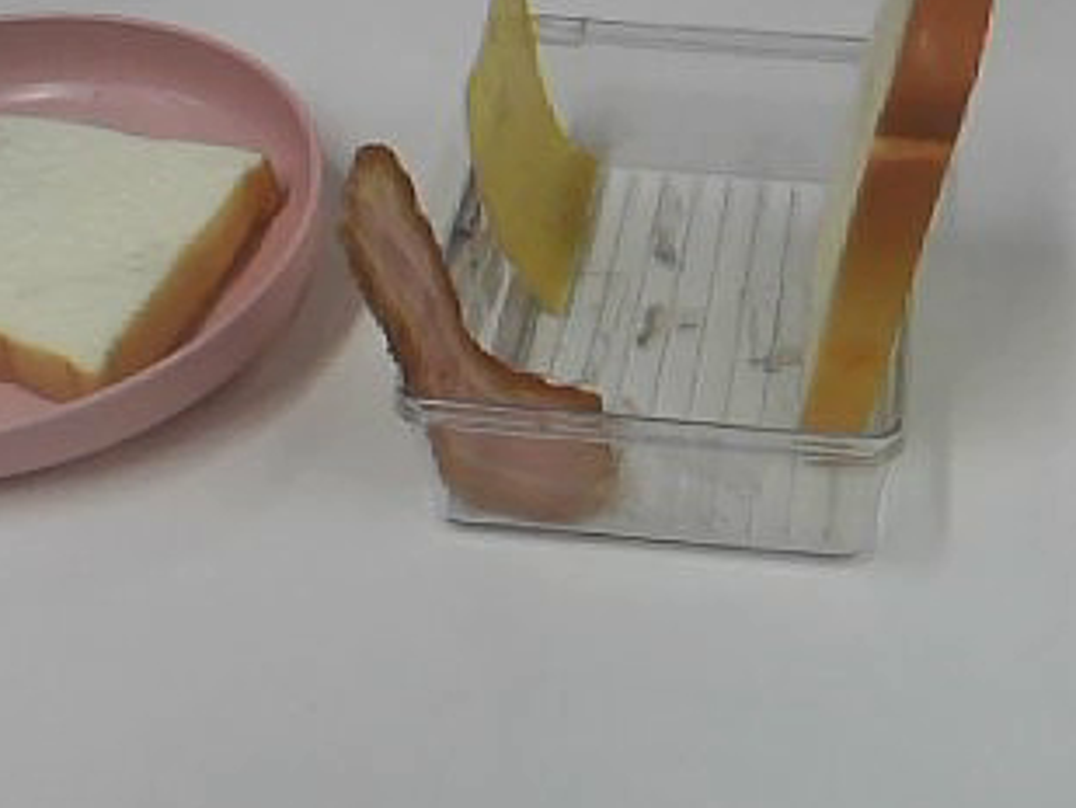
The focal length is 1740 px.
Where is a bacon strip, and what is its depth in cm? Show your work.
Pixel: (534, 471)
Edges: (341, 225), (584, 513)
Size in the image = √((584 − 341)² + (513 − 225)²) = 377 px
Physical size ≈ 9.7 cm
Depth = focal length × physical size ÷ size in the image = 1740 × 9.7 ÷ 377 = 44.8 cm
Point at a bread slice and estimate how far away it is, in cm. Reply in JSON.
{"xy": [36, 252], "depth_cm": 51.2}
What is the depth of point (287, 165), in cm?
55.7
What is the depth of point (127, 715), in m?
0.440
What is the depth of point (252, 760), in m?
0.431
